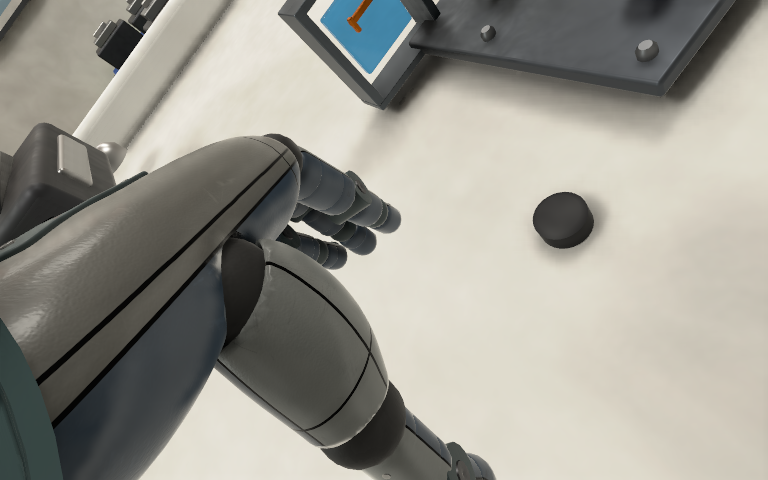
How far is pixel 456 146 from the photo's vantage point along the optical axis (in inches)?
19.10

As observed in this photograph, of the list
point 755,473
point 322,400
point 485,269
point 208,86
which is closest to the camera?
point 322,400

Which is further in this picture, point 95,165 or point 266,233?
point 95,165

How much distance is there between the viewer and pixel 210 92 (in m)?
1.09

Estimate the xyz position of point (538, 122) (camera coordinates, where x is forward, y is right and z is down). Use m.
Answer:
(0.431, 0.154, -0.117)

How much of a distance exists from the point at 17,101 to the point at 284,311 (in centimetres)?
785.0

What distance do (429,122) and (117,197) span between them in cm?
48.5

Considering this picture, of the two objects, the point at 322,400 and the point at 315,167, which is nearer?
the point at 322,400

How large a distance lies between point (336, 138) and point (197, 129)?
54.7cm

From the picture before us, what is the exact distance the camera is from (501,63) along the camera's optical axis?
0.45 metres

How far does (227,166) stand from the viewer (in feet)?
0.31

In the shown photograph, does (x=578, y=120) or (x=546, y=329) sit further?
(x=578, y=120)

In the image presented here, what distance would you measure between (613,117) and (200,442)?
578 mm

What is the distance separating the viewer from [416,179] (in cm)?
50.1

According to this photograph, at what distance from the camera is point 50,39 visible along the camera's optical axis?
5.79 meters

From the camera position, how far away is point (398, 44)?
65.0 cm

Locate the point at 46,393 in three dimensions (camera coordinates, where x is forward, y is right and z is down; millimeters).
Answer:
(50, -39, 18)

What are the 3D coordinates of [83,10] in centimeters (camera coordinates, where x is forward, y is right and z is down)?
(584.6, -405.7, -309.9)

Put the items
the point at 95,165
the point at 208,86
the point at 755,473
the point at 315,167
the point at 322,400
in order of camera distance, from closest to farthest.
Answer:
the point at 322,400 < the point at 315,167 < the point at 755,473 < the point at 95,165 < the point at 208,86

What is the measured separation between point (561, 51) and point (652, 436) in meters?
0.33

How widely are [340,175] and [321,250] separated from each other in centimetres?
5.6

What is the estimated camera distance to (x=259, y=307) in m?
0.08

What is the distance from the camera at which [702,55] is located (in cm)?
35.9
